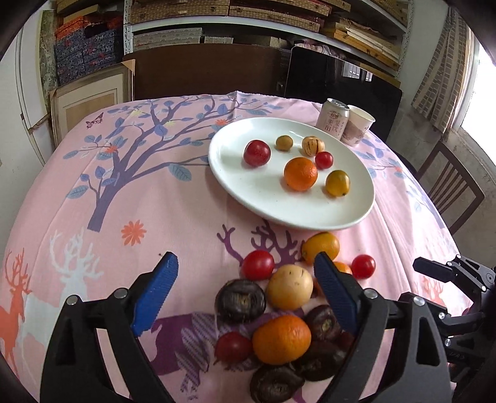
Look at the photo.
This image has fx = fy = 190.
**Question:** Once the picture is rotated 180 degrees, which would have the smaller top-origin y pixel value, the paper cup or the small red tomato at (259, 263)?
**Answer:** The small red tomato

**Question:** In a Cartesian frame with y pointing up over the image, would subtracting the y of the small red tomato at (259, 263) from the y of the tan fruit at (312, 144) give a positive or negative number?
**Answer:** Positive

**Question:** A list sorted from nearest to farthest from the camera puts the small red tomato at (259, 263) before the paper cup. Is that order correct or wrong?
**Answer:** Correct

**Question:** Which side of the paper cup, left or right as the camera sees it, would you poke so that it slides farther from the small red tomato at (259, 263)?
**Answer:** Left

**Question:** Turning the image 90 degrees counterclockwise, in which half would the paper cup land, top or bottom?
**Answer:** Top

